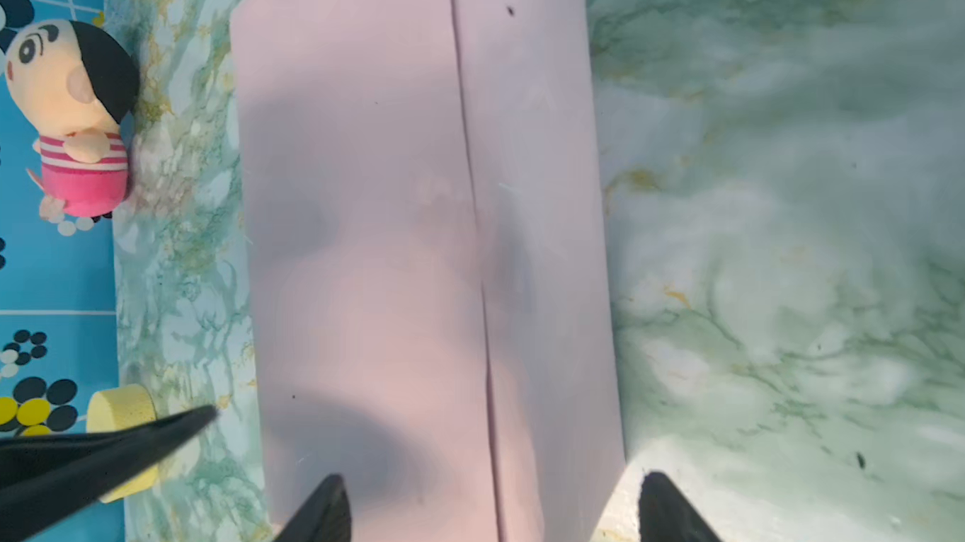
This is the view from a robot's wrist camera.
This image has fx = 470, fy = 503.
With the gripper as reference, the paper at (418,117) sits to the left.
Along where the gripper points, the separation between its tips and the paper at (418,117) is 75 mm.
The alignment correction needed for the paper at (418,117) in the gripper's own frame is 19 mm left and 54 mm up.
